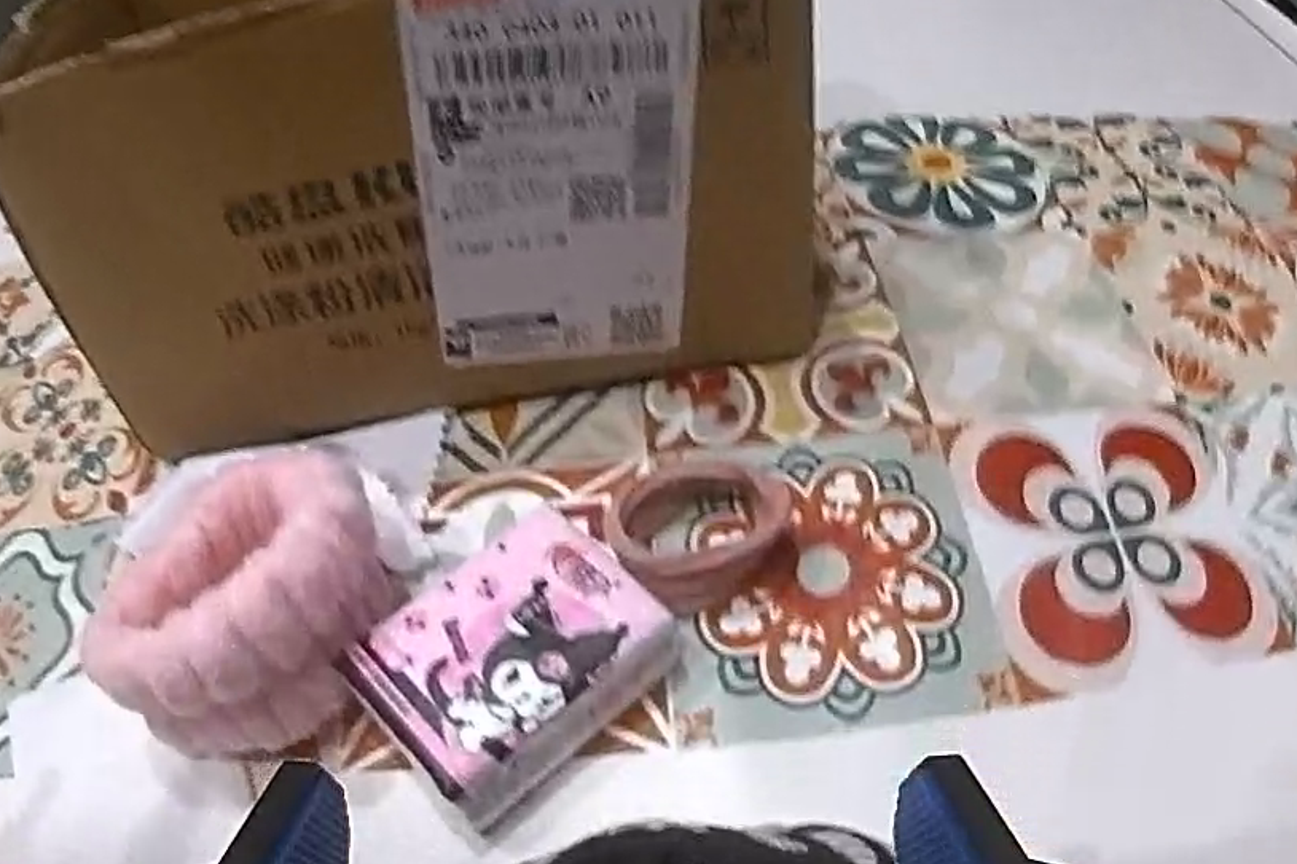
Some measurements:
Operator: Which way must the camera pan, left or right, for the pink scrunchie to leave the frame without ever passing the middle?
Robot: right
Operator: If this image were projected onto a see-through screen, is the pink scrunchie on the right or left for viewers on the projector's side?
Robot: left
Operator: Does a rightward nudge carry the box at (440, 129) away from the centre or toward the centre of the image?
Robot: toward the centre
Operator: Centered and lined up on top of the box at (440, 129), would the pink cartoon pouch extend past both ends of it?
Robot: no
